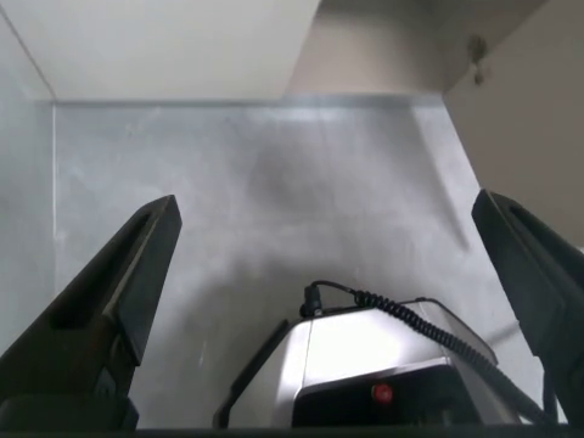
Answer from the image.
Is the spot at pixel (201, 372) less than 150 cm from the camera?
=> Yep.
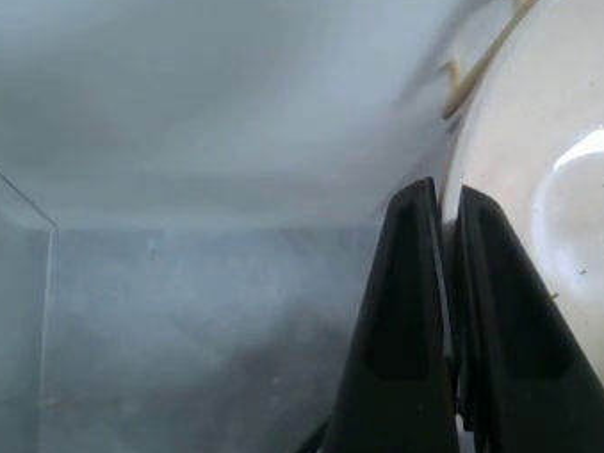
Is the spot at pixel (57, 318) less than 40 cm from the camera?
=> Nope.
